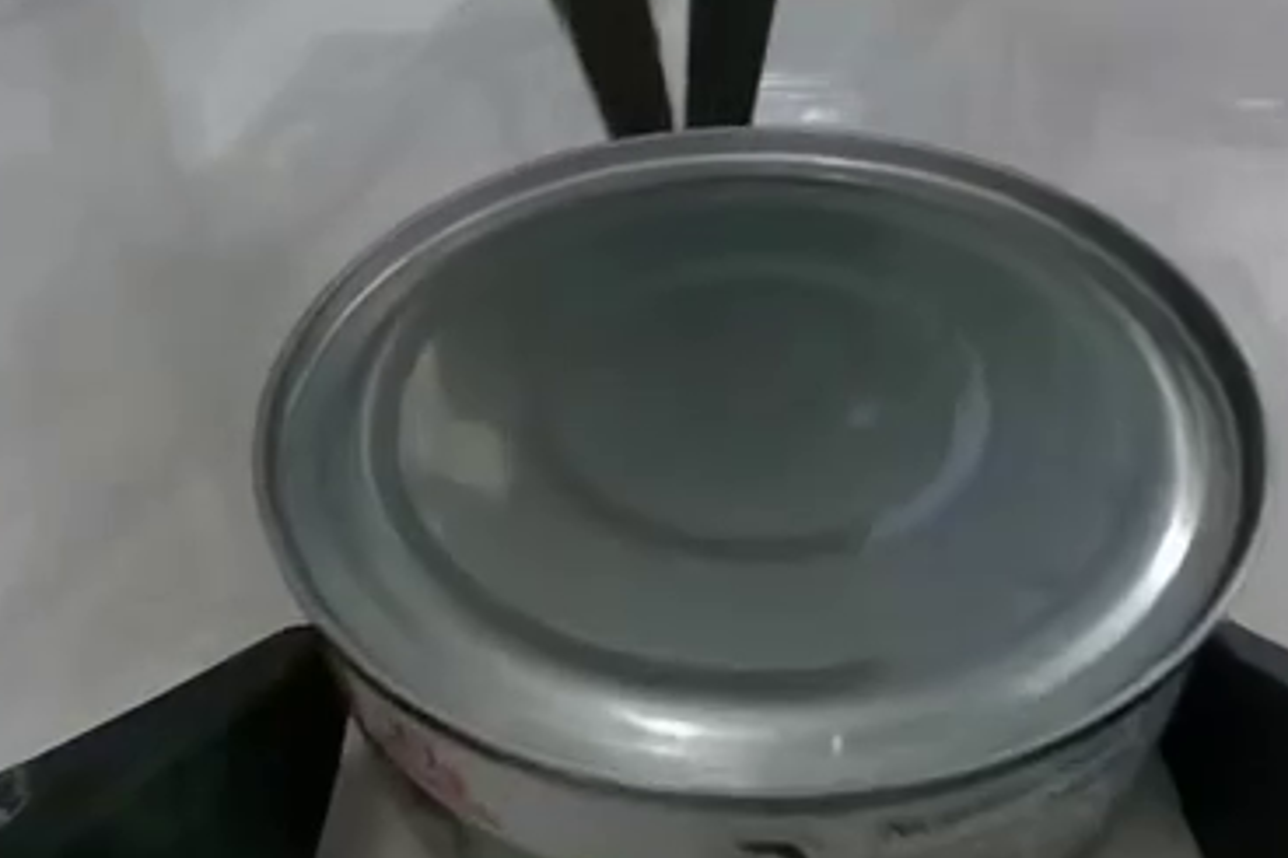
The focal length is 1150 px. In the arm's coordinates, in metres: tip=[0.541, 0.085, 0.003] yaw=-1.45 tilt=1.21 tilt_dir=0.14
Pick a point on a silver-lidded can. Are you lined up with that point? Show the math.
Silver-lidded can: pixel (761, 499)
Where the gripper would land, going straight down: (778, 688)
Error right in the picture ≈ -0.002 m
Error up in the picture ≈ -0.001 m
Picture right, in the arm's axes = (cos(yaw), sin(yaw)) = (cos(-1.45), sin(-1.45)) = (0.121, -0.993)
Picture up, in the arm's axes = (-sin(yaw), cos(yaw)) = (0.993, 0.121)
Move = error right × picture right + error up × picture up = -0.002 × (0.121, -0.993) + (-0.001) × (0.993, 0.121) = (-0.001, 0.002) m
New position = tip + move = (0.541, 0.085) + (-0.001, 0.002) = (0.540, 0.087) m
Length of the move = √((-0.001)² + 0.002²) = 0.002 m
Lined up (within 0.02 m)? 0.002 < 0.02, so yes
